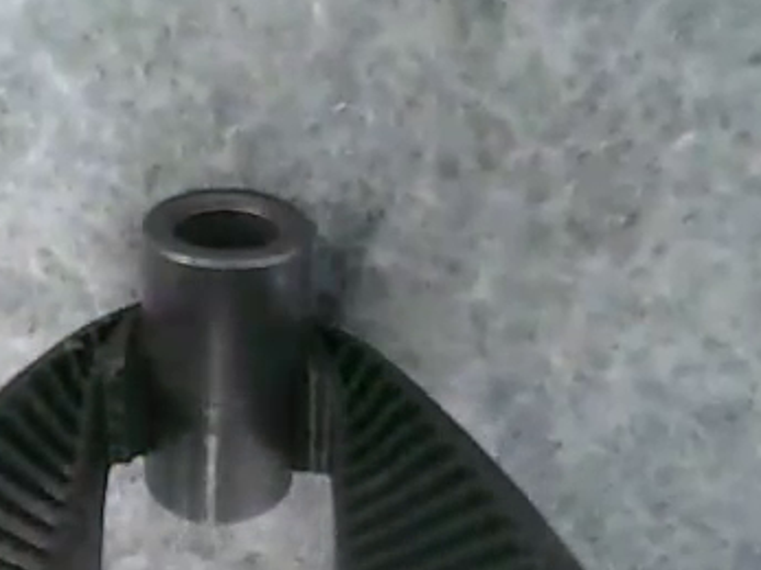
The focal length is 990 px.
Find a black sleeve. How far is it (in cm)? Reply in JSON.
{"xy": [226, 294], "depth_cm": 10.5}
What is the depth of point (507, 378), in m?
0.128
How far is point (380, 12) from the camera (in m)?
0.115
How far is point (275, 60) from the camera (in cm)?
11.7
